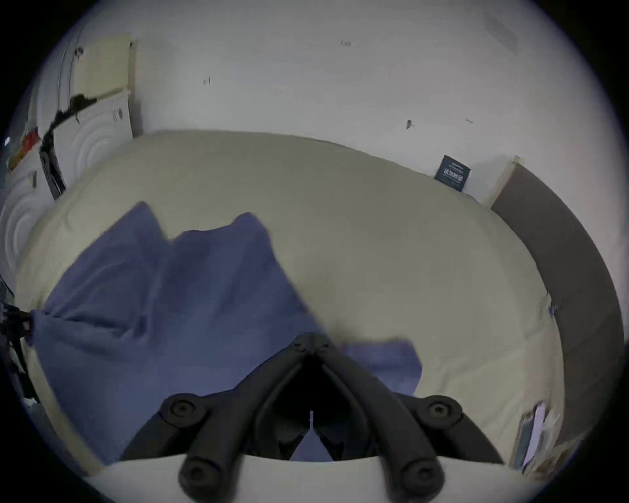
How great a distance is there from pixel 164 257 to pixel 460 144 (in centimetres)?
106.8

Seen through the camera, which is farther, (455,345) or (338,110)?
(338,110)

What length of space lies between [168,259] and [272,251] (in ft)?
0.46

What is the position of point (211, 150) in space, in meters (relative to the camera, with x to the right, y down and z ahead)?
(-0.286, -0.283, 0.416)

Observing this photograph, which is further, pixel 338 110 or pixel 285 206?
pixel 338 110

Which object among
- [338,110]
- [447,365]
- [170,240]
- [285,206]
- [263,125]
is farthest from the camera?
[263,125]

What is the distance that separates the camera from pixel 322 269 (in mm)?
233

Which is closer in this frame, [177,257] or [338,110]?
[177,257]

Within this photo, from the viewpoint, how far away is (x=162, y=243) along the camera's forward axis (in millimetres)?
203

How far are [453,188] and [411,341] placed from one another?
35.85 inches

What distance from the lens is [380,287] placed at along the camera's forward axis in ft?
0.77

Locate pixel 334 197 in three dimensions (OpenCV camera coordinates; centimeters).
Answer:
(3.8, -10.5, 34.9)

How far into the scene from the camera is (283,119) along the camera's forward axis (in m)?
0.69

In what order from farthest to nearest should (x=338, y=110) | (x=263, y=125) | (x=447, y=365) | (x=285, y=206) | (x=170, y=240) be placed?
(x=263, y=125), (x=338, y=110), (x=285, y=206), (x=170, y=240), (x=447, y=365)

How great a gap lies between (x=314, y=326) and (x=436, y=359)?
16.6 centimetres

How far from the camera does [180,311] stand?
0.526 feet

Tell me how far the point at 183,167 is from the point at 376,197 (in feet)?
1.49

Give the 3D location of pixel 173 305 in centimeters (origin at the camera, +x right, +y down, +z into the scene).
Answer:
(-15.6, 5.9, 16.2)

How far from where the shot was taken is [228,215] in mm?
260

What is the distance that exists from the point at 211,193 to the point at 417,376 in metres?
0.41

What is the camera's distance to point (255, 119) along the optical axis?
0.71 metres

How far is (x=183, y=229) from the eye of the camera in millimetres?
226

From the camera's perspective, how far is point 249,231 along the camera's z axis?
0.799 feet
